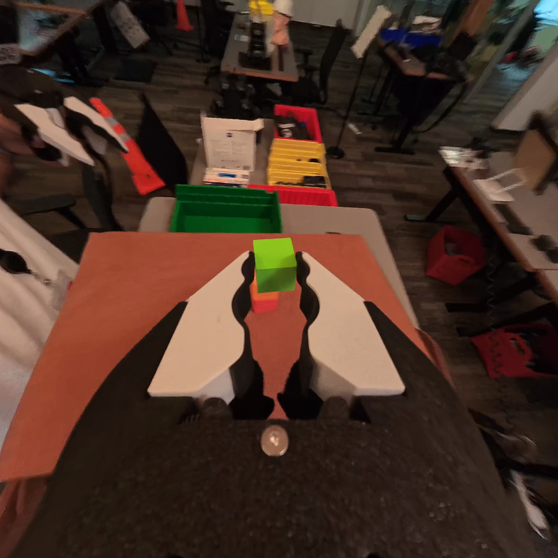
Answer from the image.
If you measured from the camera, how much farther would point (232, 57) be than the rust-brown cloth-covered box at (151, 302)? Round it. approx. 2.2 metres
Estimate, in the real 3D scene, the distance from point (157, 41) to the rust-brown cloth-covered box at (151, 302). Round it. approx. 6.2 metres
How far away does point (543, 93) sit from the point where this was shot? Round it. approx. 3.4 metres
